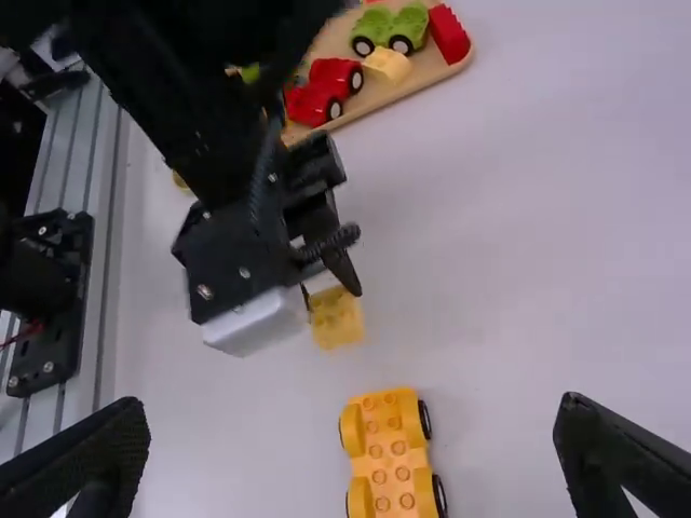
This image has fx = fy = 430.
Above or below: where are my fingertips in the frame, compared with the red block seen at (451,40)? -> below
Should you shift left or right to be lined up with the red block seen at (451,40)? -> right
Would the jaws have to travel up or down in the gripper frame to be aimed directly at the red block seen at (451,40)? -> up
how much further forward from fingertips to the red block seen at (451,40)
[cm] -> 42.5
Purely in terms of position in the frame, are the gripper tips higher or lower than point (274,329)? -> lower
